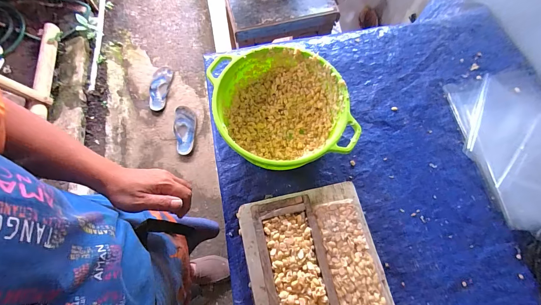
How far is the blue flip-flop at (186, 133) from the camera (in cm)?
141.2
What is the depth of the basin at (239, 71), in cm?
45.6
